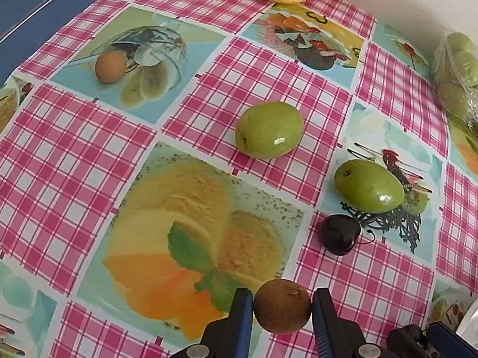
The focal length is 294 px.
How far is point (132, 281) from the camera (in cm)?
15.5
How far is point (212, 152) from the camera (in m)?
0.194
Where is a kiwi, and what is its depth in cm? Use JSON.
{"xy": [282, 313], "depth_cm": 11.8}
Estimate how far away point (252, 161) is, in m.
0.202
